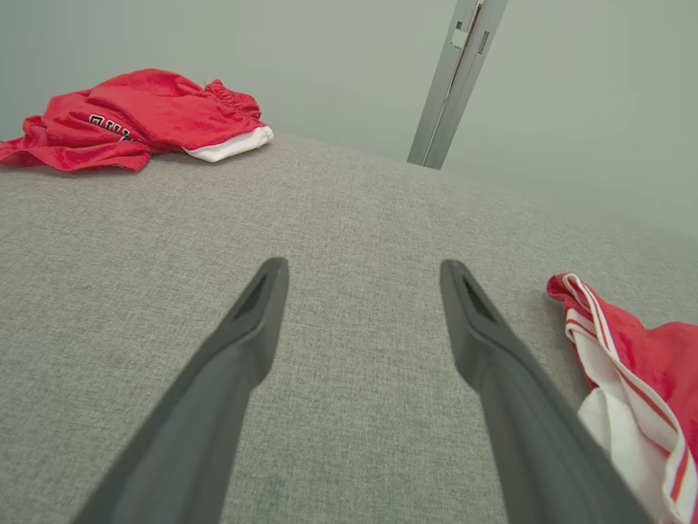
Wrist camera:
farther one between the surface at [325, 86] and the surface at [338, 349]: surface at [325, 86]
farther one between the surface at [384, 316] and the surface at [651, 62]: surface at [651, 62]
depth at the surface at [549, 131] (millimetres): 703
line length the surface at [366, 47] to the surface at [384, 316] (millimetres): 580
